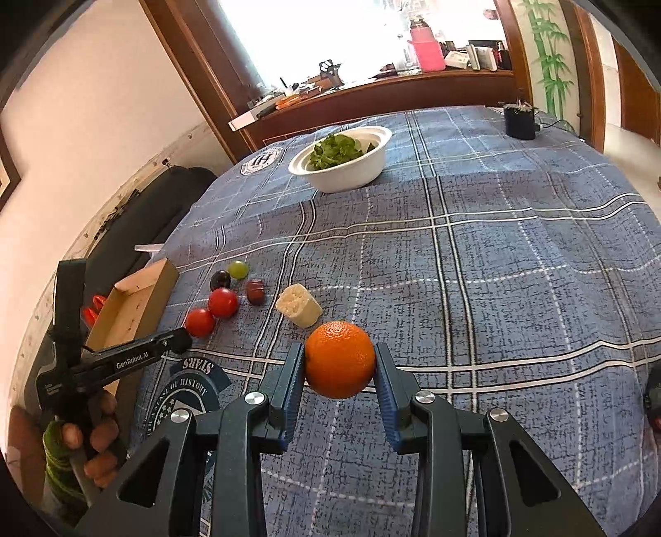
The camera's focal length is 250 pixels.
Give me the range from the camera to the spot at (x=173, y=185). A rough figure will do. 43 inches
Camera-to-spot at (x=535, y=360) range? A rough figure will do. 5 inches
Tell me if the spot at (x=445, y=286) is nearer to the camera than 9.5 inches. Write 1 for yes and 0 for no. 1
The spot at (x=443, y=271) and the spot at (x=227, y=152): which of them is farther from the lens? The spot at (x=227, y=152)
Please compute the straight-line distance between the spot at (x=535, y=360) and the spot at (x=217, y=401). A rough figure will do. 10 inches
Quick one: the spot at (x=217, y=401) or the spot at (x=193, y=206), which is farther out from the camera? The spot at (x=193, y=206)
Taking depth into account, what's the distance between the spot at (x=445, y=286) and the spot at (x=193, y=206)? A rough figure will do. 25 inches
